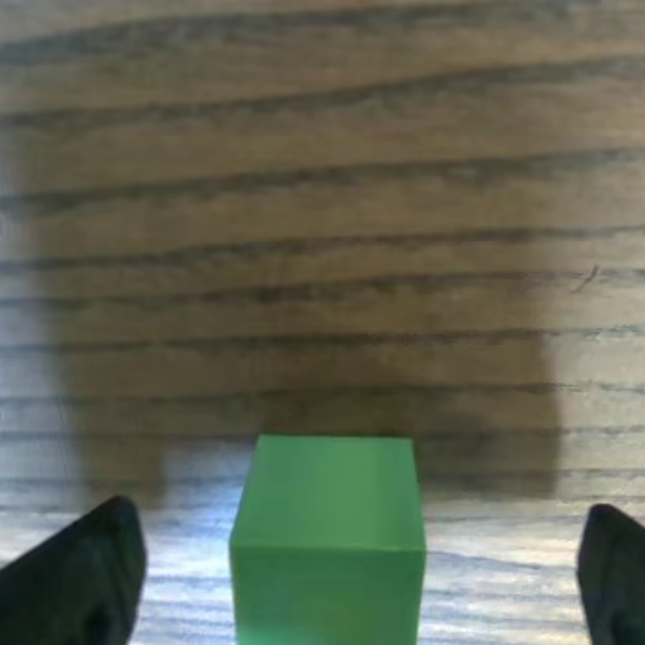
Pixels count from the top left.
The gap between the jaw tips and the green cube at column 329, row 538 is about 1.7 centimeters.
